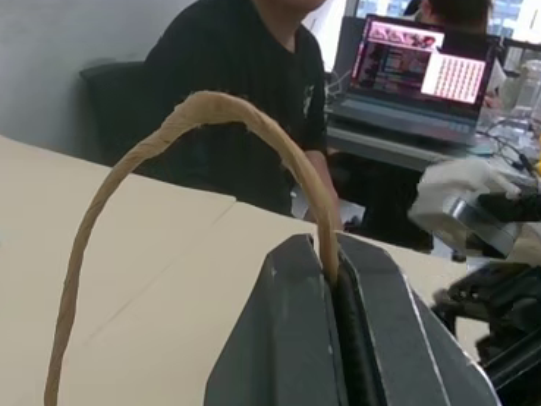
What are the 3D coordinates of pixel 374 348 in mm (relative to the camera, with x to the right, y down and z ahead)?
(12, 16, 65)

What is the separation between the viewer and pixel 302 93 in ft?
3.306

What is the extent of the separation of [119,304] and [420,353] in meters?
0.464

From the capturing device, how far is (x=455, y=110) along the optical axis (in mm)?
1388

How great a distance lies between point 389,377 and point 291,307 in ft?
0.048

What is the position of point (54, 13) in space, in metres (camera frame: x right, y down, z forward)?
(-0.357, -0.313, 0.943)

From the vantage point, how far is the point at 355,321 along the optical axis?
0.071m

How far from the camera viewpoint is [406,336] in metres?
0.067

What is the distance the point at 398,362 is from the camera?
0.063 m

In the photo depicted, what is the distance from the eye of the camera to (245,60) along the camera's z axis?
94.2cm

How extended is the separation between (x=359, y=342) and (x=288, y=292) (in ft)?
0.036

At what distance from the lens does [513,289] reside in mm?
265

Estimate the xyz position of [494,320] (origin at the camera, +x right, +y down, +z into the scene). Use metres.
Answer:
(0.105, 0.055, 0.272)

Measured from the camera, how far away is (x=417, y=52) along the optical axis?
1.383m

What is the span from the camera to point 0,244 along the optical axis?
0.558 metres
